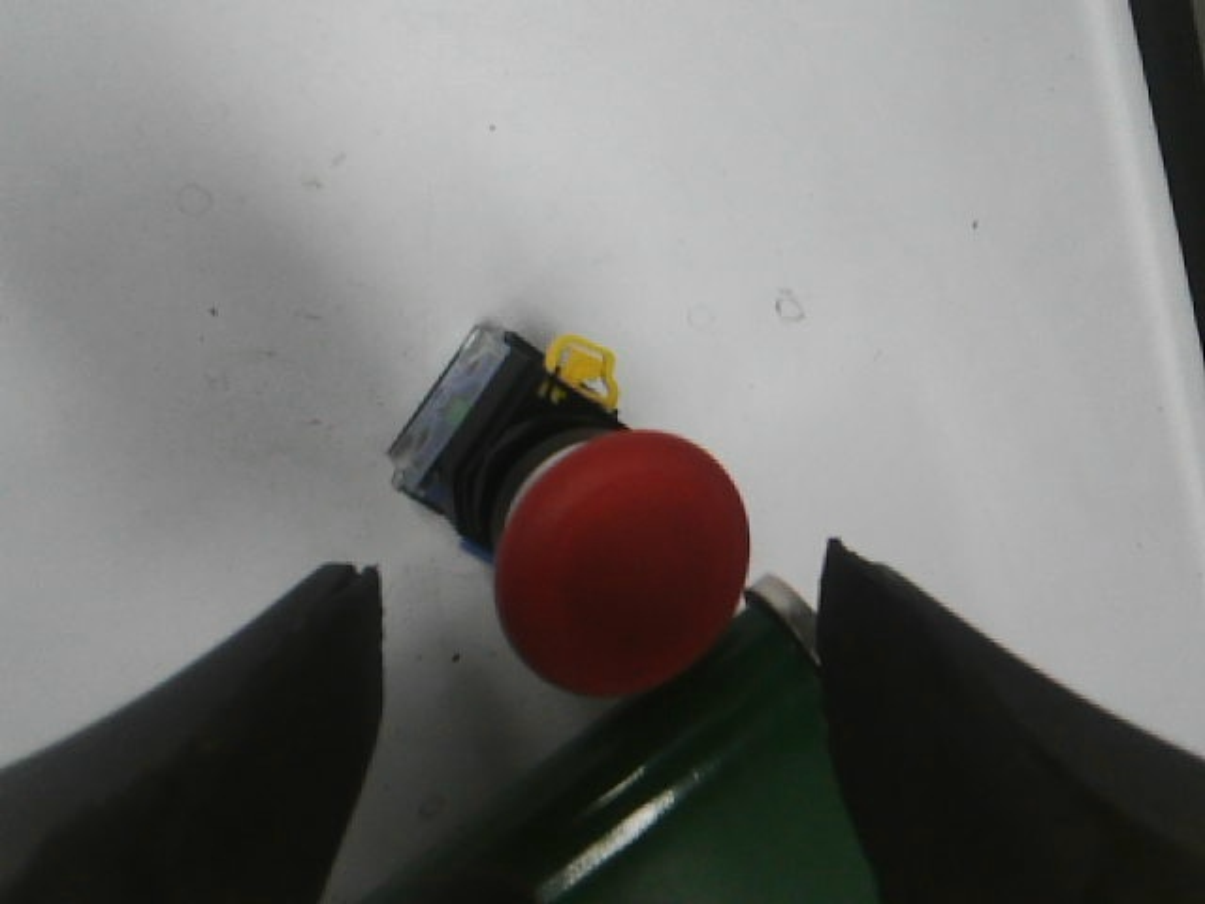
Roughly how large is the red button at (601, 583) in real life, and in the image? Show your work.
True size ≈ 3.9 cm
Opposite edges: (526, 660), (720, 465)
Size in pixels = √((720 - 526)² + (660 - 465)²) = 275 px
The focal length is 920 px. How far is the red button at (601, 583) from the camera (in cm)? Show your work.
Depth = focal length × true size / size in pixels = 920 × 3.9 / 275 = 13.0 cm
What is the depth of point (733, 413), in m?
0.22
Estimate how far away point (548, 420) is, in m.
0.16
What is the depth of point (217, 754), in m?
0.08
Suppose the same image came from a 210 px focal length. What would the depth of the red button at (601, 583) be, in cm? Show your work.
Depth = focal length × true size / size in pixels = 210 × 3.9 / 275 = 3.0 cm
